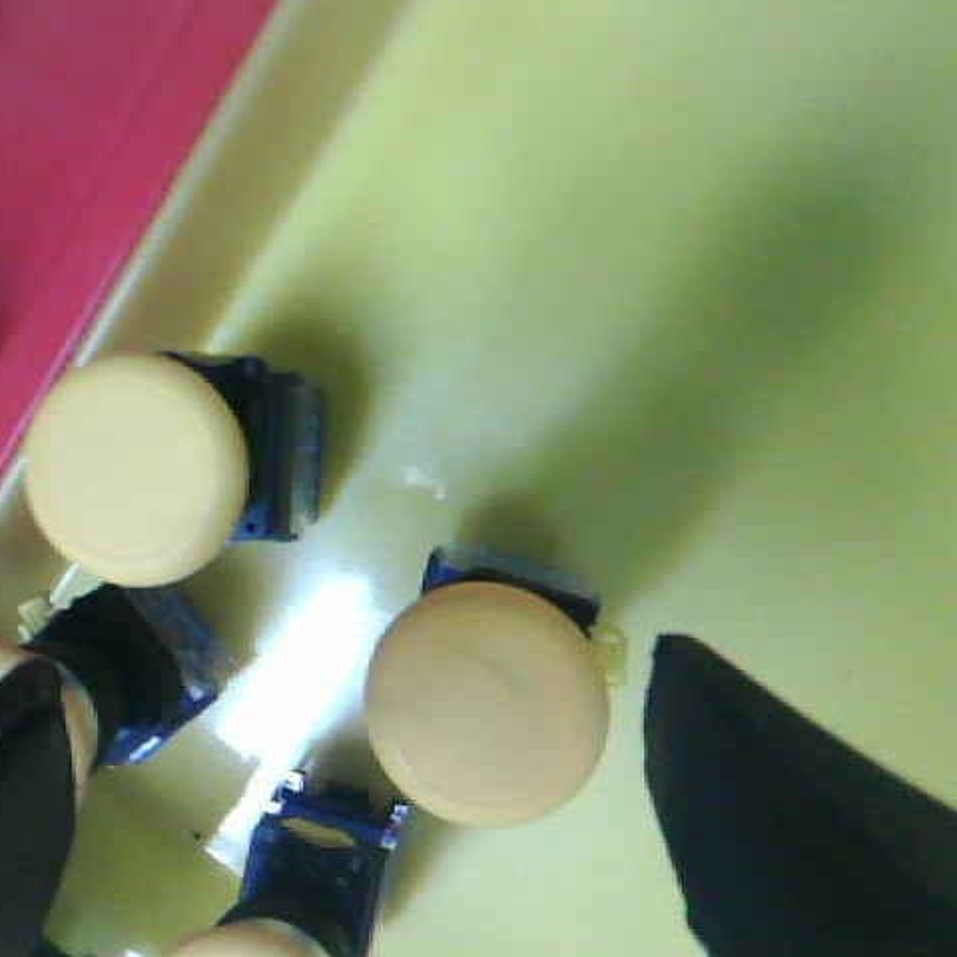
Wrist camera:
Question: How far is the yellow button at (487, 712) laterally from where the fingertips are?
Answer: 2.0 centimeters right.

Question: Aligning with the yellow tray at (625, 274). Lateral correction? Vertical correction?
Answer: 5.7 centimeters right / 3.2 centimeters up.

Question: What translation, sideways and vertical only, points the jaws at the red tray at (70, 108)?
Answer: 7.0 centimeters left / 6.6 centimeters up.

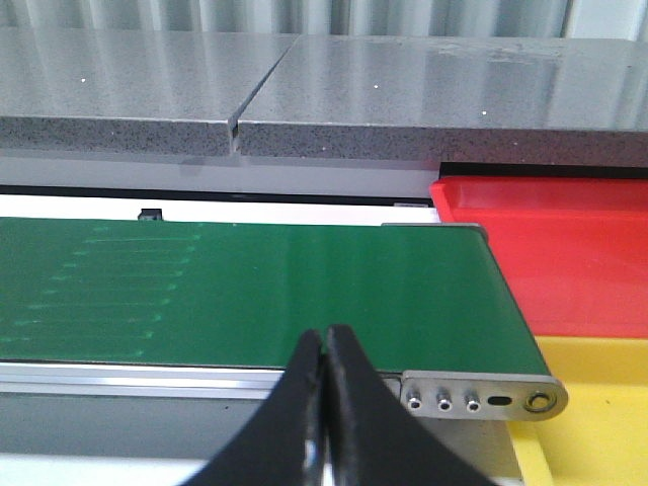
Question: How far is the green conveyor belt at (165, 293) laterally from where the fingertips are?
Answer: 9.9 centimeters left.

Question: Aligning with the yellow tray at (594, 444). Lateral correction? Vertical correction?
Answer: 15.4 centimeters right / 14.7 centimeters down.

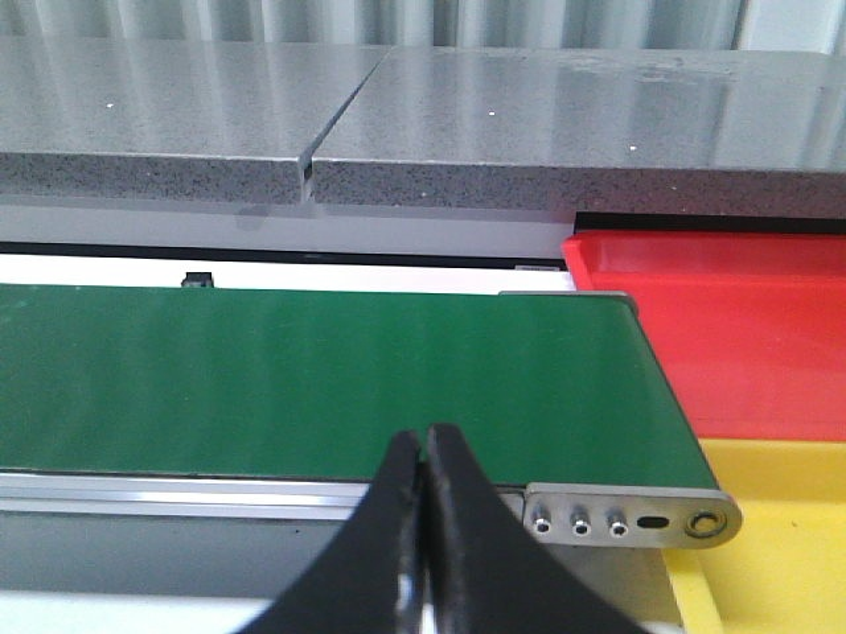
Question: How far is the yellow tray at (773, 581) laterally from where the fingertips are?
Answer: 15.3 centimeters right.

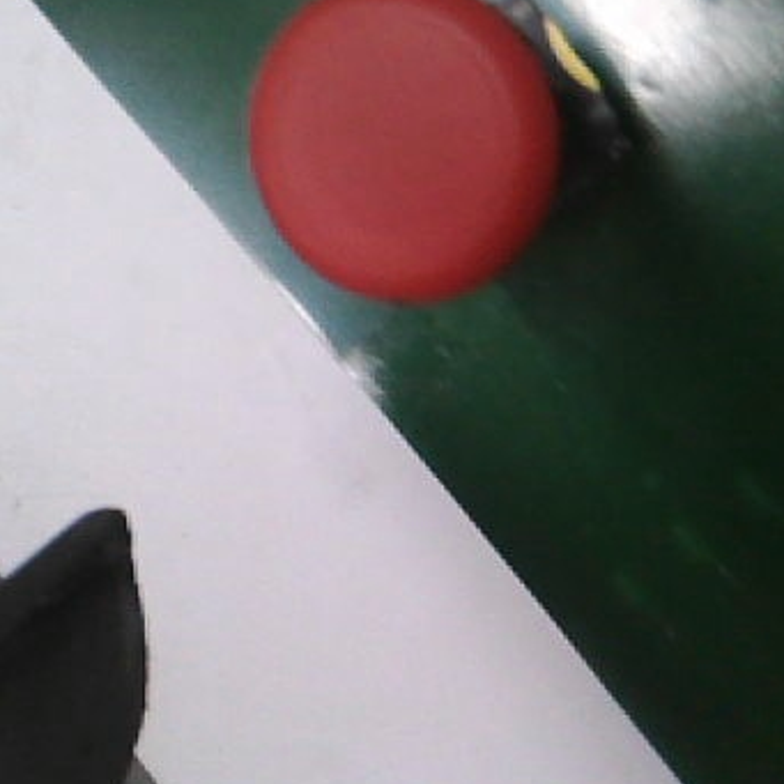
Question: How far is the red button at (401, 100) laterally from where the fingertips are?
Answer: 1.1 centimeters left.

